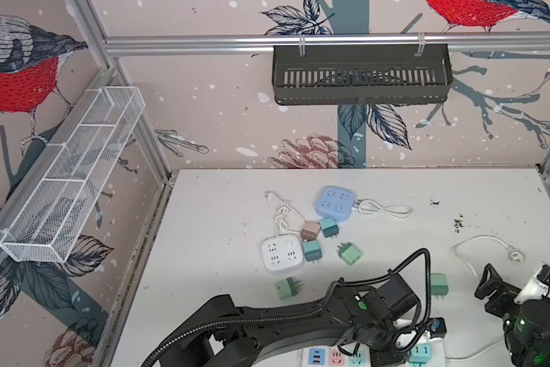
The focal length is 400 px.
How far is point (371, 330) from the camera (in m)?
0.622
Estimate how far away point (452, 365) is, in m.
0.862
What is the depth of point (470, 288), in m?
0.975
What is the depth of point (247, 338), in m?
0.464
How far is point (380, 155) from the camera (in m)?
1.247
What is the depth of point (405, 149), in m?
1.231
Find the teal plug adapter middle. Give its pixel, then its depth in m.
(313, 251), 1.024 m
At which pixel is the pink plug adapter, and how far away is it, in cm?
(311, 228), 108.0 cm
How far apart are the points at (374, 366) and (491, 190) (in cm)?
69.0
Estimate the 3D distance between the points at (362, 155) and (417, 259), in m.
0.609
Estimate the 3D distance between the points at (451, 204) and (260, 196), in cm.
55.5
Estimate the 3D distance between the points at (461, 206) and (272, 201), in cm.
53.8
